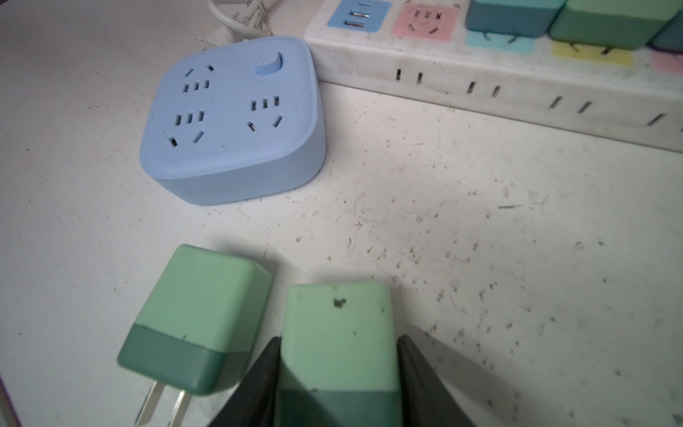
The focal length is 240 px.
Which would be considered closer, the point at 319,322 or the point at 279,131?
the point at 319,322

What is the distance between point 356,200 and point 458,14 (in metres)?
0.123

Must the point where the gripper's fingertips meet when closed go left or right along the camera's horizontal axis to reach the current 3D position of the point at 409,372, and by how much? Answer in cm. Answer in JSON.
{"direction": "right", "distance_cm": 2.3}

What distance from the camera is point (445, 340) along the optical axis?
0.330 feet

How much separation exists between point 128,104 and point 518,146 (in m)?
0.278

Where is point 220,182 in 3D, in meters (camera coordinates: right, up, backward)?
(-0.061, 0.013, -0.121)

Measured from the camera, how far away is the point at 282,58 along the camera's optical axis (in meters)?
0.144

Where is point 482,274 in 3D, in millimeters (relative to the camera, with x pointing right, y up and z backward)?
(65, -28, -110)

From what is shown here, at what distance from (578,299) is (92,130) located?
313 mm

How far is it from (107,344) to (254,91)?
0.139 metres

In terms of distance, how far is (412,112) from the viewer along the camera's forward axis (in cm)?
15.6

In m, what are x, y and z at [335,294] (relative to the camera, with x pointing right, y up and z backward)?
(-0.002, -0.029, -0.087)

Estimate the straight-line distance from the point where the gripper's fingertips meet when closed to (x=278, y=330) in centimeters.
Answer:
3.1

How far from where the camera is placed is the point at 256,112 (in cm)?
12.6

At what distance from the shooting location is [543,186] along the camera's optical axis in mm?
125

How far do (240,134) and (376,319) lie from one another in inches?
4.01

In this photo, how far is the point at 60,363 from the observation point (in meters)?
0.113

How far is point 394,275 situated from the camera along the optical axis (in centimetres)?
11.4

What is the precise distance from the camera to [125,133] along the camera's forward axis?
6.92 inches

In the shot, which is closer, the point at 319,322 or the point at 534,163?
the point at 319,322

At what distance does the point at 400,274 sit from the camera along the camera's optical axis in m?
0.114

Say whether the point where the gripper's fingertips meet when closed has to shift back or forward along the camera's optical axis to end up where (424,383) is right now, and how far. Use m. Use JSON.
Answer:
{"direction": "back", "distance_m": 0.026}

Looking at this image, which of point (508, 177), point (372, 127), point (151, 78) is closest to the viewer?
point (508, 177)

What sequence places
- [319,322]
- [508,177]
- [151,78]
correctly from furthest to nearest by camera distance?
[151,78] → [508,177] → [319,322]

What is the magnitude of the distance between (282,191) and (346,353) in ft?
0.293

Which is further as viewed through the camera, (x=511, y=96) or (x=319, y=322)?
(x=511, y=96)

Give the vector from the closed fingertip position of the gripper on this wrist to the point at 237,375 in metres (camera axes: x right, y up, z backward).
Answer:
(-0.040, -0.011, -0.001)
